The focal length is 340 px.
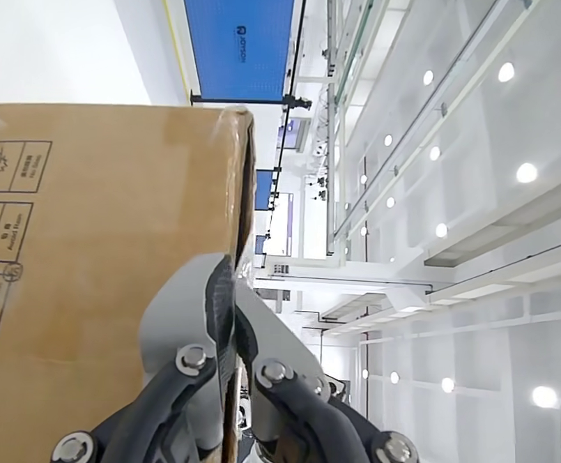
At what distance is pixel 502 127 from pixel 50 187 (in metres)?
5.664

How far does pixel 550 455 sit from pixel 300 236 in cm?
529.2

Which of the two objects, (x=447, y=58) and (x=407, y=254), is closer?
(x=447, y=58)

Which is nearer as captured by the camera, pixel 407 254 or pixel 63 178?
pixel 63 178

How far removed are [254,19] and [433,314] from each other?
5638 millimetres

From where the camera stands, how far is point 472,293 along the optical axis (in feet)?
17.900

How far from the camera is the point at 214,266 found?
11.3cm

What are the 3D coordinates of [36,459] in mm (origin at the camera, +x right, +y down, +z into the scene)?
(-94, 88, 104)

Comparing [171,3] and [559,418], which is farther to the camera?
[559,418]

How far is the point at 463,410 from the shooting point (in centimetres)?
526.6

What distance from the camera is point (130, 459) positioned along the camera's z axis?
0.189 ft

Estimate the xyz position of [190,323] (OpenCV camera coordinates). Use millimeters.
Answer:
(-26, 27, 94)

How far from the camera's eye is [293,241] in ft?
24.056

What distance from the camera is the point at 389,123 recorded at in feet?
22.613

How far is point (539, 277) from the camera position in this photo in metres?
4.682

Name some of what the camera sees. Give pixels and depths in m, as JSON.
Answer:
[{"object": "box", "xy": [45, 302], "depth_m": 0.131}]

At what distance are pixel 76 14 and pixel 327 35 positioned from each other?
699.7 cm

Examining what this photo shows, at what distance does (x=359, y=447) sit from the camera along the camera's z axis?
67 mm
